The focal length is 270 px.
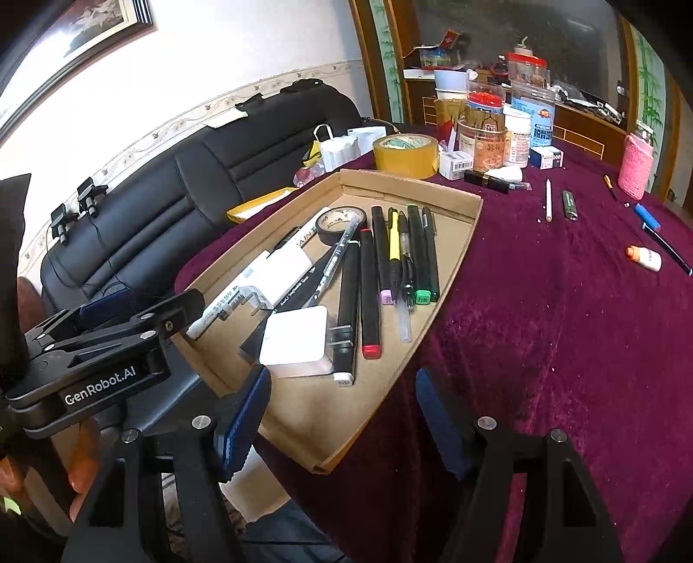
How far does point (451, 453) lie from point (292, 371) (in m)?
0.131

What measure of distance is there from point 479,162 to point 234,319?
414 mm

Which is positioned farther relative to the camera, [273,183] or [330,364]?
[273,183]

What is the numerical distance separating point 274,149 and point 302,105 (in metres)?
0.312

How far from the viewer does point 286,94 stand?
107.7 cm

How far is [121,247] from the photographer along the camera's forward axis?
30.51 inches

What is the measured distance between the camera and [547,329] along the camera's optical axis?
0.594 ft

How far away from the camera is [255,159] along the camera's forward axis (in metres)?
1.030

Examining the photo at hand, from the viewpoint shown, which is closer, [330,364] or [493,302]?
[330,364]

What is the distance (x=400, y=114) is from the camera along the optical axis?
142.8cm

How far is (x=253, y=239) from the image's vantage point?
0.282m

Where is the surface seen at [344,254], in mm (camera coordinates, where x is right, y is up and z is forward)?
(2, 43, 258)

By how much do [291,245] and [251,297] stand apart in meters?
0.060

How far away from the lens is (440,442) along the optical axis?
0.257 feet

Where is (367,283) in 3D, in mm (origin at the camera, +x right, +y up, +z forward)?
(21, 12, 226)

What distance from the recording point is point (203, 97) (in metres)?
0.906

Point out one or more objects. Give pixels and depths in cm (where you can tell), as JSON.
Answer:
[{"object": "yellow pen", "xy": [393, 236], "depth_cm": 25.3}, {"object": "white stylus", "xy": [548, 199], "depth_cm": 29.0}, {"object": "purple tabletop", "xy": [563, 312], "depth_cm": 18.6}, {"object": "green pen", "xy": [570, 205]}]

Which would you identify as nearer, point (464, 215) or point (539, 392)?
point (539, 392)
